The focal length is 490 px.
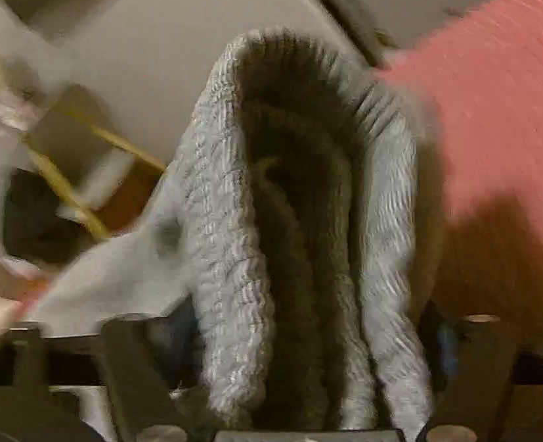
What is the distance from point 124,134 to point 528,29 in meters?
2.006

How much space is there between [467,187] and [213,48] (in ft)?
5.467

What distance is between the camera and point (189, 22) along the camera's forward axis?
1756 millimetres

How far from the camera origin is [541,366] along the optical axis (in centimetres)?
7.6

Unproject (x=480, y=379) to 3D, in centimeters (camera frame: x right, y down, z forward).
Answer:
(3.3, 2.6, 7.0)

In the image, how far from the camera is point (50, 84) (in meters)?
2.012

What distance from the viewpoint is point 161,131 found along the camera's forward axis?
2109 mm

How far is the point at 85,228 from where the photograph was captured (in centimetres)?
218.3

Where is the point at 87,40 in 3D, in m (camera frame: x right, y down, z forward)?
(-0.783, -0.737, 1.852)

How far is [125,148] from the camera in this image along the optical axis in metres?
2.185

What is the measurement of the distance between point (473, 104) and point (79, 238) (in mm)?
2176

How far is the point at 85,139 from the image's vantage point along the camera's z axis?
218.7 cm

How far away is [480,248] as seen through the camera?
0.286 meters

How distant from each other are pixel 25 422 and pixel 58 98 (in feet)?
7.492

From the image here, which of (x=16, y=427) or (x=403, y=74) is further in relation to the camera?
(x=403, y=74)

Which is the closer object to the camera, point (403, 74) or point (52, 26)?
point (403, 74)

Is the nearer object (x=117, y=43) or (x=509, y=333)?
(x=509, y=333)
